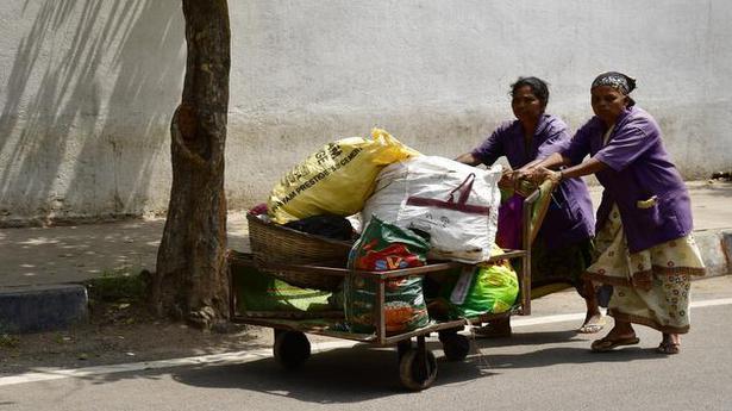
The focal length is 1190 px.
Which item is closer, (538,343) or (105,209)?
(538,343)

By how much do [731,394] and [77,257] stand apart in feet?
15.3

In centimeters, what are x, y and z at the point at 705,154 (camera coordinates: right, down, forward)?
(370, -56, 1302)

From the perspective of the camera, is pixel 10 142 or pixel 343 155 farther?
pixel 10 142

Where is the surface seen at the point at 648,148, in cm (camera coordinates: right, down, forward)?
(152, -31, 642)

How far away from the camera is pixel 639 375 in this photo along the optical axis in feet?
20.0

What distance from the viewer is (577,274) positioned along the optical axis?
7.13 metres

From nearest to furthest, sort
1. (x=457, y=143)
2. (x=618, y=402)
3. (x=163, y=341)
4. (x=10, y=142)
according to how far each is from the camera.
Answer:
1. (x=618, y=402)
2. (x=163, y=341)
3. (x=10, y=142)
4. (x=457, y=143)

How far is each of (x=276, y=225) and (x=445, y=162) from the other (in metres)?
0.88

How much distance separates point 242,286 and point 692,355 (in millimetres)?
2476

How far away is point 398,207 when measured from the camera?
227 inches

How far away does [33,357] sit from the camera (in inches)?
254

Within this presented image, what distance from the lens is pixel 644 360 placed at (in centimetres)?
646

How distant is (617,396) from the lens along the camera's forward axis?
566 centimetres

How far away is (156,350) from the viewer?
6688mm

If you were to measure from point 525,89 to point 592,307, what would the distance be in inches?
55.6

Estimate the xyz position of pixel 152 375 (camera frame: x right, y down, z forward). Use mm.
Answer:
(-1085, 867, 6074)

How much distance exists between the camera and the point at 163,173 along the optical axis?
9.96 metres

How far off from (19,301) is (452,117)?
556cm

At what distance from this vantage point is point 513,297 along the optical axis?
6148mm

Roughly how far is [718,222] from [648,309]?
13.7ft

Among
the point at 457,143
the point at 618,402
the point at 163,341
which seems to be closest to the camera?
the point at 618,402

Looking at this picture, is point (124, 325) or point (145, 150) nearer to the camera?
point (124, 325)
